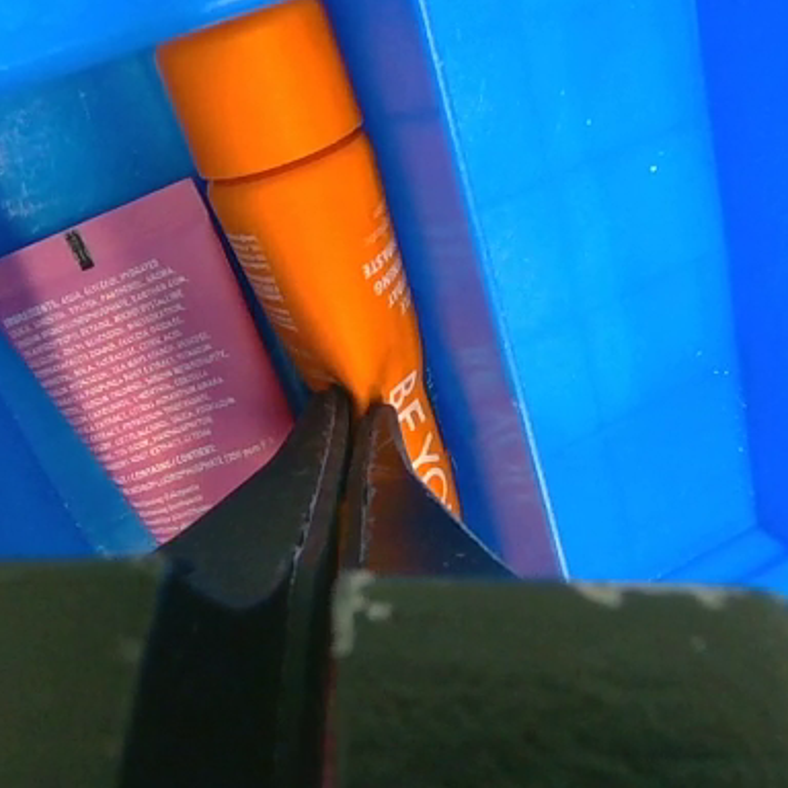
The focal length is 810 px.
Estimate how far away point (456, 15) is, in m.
0.156
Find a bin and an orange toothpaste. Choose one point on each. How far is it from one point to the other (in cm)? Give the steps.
Bin: pixel (694, 79), depth: about 17.7 cm
Orange toothpaste: pixel (269, 115), depth: about 11.6 cm
Offset in the image plane: about 8.8 cm
Depth offset = 17.7 - 11.6 = 6.1 cm
Straight-line distance = sqrt(offset in the image plane^2 + depth offset^2) = sqrt(8.8^2 + 6.1^2) = 10.7 cm
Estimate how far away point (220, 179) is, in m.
0.126
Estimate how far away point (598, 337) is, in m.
0.192
